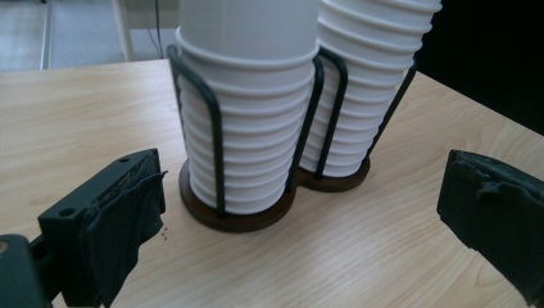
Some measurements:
Please give distance of pixel (146, 45) from pixel (178, 35). Give it in cm.

162.2

Which lies at a shorter distance from the camera: pixel (146, 45) or pixel (227, 154)?

pixel (227, 154)

Can you tell how far pixel (178, 35) is from the camera? Give it in cm.

15.7

